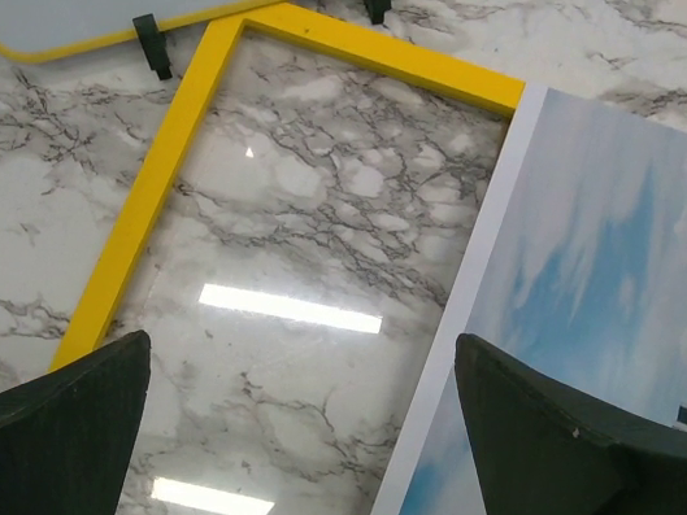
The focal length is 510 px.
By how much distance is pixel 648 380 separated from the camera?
291 millimetres

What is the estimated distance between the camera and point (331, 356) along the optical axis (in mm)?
312

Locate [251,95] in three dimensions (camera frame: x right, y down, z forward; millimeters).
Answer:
(-63, -109, 347)

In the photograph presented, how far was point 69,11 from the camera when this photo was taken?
31.0 cm

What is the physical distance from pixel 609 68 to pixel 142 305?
1.151 ft

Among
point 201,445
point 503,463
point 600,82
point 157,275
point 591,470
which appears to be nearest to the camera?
point 591,470

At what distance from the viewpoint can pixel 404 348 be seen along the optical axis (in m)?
0.315

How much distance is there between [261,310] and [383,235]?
91mm

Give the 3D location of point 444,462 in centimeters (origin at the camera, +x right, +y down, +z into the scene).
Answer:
(5.7, 11.5, 28.2)

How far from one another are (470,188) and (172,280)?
0.202m

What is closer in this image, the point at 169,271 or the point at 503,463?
the point at 503,463

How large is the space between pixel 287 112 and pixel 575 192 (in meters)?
0.190

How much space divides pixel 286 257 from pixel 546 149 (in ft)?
0.571

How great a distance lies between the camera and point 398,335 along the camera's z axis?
0.316 meters

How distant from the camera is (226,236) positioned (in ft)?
1.069

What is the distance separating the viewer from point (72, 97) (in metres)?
0.343

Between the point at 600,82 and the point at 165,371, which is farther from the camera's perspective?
the point at 600,82

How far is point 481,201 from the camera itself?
0.336 m

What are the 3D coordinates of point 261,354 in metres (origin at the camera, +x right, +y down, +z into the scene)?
(-0.051, 0.060, 0.311)

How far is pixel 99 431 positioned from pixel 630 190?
315mm

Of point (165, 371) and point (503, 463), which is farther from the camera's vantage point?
point (165, 371)

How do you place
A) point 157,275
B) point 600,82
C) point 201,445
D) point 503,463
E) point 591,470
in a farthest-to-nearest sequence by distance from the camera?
point 600,82 > point 157,275 > point 201,445 > point 503,463 > point 591,470

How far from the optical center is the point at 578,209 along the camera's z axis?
0.311 meters
